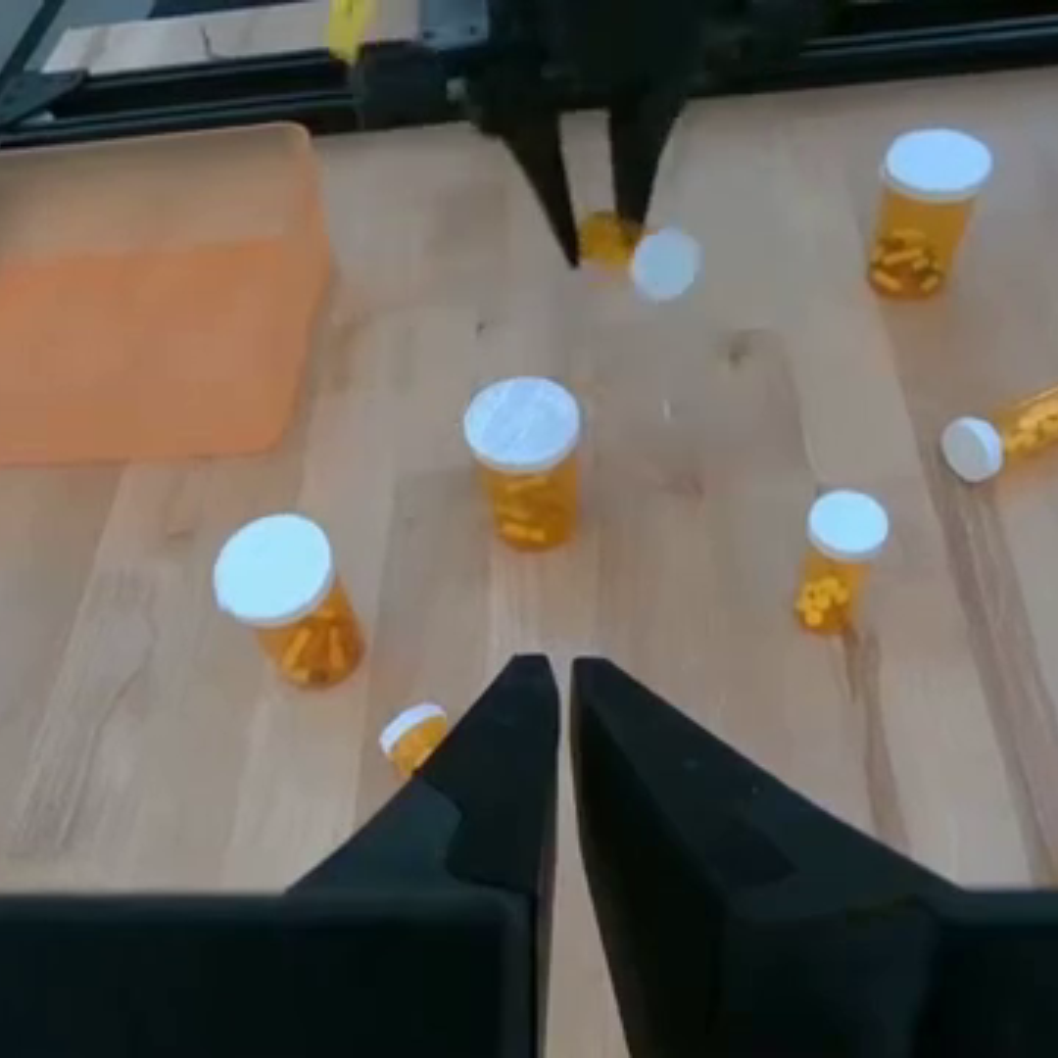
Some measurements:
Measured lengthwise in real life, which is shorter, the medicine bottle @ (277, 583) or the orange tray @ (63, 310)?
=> The medicine bottle
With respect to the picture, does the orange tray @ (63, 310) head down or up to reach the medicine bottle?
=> Down
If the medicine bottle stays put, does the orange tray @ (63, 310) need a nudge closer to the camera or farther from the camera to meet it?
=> Closer
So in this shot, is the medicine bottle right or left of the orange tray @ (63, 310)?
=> Right
